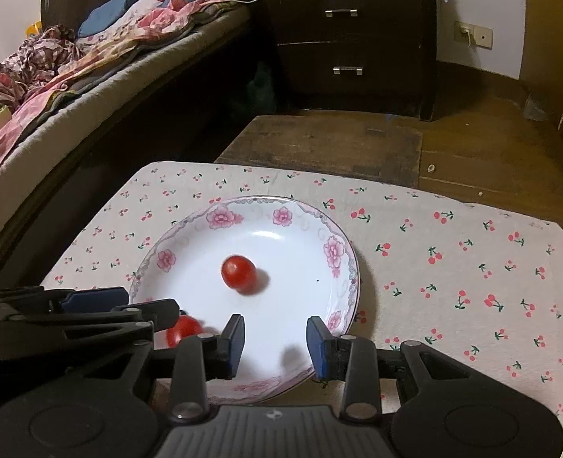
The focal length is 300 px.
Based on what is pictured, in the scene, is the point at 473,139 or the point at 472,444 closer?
the point at 472,444

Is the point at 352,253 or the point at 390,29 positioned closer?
the point at 352,253

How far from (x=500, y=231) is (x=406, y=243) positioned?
0.333 ft

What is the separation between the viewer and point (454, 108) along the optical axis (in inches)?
36.22

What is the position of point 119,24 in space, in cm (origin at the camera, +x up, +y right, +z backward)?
(82.4, -62.0, -83.3)

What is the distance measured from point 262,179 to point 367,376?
0.286m

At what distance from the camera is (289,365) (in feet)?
0.614

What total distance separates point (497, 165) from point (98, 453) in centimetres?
96.6

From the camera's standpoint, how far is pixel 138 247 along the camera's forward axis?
0.309m

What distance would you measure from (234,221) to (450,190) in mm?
606

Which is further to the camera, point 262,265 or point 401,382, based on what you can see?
point 262,265

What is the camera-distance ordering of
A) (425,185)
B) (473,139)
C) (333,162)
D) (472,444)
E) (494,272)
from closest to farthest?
(472,444) < (494,272) < (333,162) < (425,185) < (473,139)

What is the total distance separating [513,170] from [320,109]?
674 mm

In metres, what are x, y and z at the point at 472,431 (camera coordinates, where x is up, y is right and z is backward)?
(-0.040, 0.040, -0.040)

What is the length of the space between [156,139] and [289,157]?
11.85 inches

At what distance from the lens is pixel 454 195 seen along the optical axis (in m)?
0.641

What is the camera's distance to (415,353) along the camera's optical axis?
7.8 centimetres

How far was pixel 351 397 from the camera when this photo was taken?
60 mm

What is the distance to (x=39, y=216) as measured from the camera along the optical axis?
31.2 centimetres

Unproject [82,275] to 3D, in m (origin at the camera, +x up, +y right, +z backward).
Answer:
(-0.051, -0.237, -0.292)

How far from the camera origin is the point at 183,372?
0.069 m

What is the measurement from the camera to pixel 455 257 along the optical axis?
0.751 feet

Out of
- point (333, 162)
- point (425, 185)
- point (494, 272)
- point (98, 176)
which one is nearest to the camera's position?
point (494, 272)
